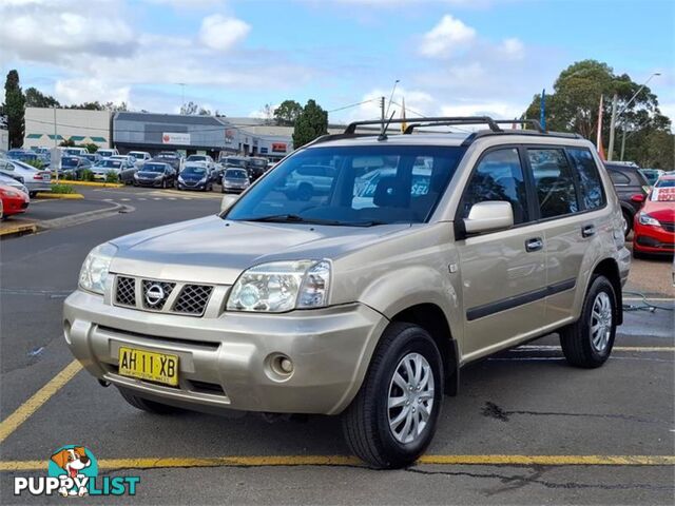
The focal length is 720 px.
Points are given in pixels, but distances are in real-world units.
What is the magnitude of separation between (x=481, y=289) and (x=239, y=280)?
1655mm

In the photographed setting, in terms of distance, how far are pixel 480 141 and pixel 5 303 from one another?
5938 mm

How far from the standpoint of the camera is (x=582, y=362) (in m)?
5.88

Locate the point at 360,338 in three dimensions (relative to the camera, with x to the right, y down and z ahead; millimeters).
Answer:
(111, 422, 3557)

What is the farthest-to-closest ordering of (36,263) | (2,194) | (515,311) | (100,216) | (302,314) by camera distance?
(100,216), (2,194), (36,263), (515,311), (302,314)

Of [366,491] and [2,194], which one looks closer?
[366,491]

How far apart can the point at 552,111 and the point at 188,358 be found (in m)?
73.6

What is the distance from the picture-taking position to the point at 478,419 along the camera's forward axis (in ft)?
15.5

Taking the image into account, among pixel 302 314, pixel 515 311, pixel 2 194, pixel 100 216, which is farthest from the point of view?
pixel 100 216

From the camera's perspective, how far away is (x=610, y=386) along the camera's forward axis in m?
5.52

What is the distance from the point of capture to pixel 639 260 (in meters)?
13.1

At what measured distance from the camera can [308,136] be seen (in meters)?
63.5

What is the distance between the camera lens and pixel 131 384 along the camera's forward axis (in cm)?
383

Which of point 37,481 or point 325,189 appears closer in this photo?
point 37,481

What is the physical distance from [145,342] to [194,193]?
33.3 meters

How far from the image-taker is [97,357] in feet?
12.8

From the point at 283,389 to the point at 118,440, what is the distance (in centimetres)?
142

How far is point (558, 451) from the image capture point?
421 centimetres

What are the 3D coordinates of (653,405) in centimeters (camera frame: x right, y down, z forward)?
(222, 107, 510)

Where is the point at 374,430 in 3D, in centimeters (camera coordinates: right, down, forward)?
(19, 90, 368)

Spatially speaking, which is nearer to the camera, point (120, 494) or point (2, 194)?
point (120, 494)

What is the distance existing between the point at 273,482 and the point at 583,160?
12.8 ft

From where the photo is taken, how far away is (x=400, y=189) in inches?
184
